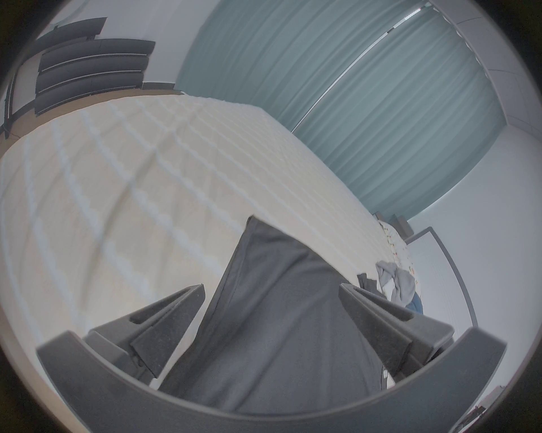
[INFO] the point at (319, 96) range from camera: 102.7 cm
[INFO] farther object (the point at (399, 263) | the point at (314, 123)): the point at (314, 123)
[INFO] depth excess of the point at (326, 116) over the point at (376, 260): 52.1 cm
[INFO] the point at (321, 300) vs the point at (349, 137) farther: the point at (349, 137)
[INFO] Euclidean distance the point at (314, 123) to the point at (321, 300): 141.9 cm
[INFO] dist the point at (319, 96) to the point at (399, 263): 151.2 cm
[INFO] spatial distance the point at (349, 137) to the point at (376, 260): 112.2 cm
